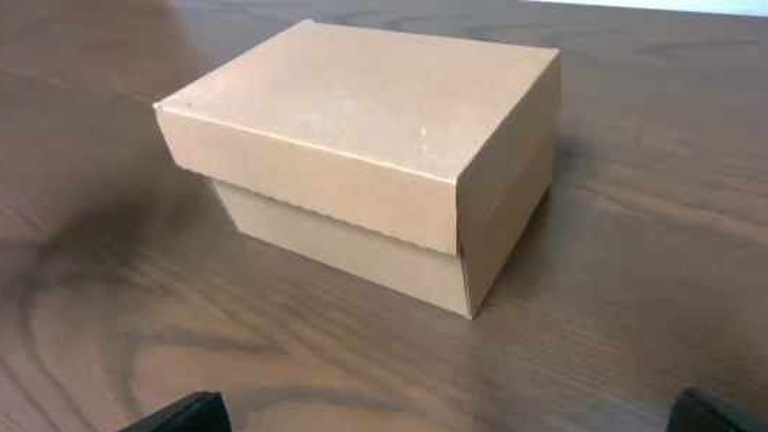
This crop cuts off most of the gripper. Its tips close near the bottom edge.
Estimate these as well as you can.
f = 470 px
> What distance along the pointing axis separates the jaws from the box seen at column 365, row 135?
15 centimetres.
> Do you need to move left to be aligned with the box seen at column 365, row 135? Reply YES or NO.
YES.
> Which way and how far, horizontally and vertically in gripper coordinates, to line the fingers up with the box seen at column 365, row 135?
Left by 4 centimetres, then up by 3 centimetres.
